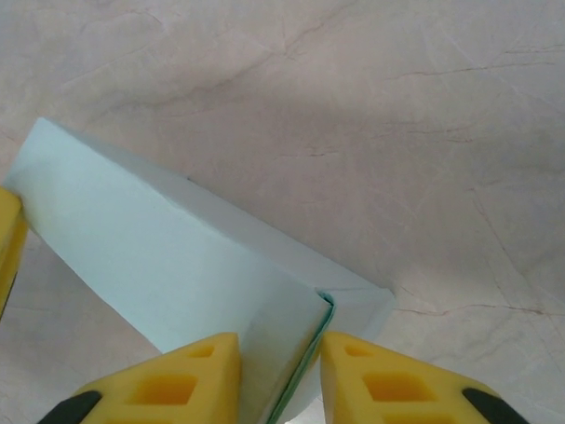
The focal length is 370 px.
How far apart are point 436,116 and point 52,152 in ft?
0.580

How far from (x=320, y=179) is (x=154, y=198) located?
0.356 ft

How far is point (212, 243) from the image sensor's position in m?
0.104

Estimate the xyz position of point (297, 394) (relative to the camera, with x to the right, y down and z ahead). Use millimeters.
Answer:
(4, 47, 93)

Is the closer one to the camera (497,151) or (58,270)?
(497,151)

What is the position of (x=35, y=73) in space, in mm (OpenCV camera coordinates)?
(-240, -135, 348)

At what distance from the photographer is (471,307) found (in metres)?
0.164

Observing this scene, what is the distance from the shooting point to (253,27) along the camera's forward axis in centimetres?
24.2

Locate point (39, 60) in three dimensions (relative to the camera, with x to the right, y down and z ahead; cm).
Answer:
(-23.7, -14.8, 34.8)

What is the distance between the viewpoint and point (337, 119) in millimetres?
206

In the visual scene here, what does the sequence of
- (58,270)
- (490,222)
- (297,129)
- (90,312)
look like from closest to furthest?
(490,222) < (297,129) < (90,312) < (58,270)

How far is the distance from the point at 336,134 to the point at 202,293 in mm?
132

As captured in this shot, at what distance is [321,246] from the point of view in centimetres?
19.8

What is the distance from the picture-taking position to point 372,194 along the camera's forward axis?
191mm

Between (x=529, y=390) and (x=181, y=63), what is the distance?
0.277 meters

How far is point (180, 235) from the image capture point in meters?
0.110

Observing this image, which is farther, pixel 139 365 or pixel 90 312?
pixel 90 312

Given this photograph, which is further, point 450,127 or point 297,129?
point 297,129

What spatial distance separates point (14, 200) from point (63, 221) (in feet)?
0.084

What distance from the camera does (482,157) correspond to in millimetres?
172

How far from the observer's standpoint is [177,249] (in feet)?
0.360

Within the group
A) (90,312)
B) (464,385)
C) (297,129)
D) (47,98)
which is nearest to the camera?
(464,385)
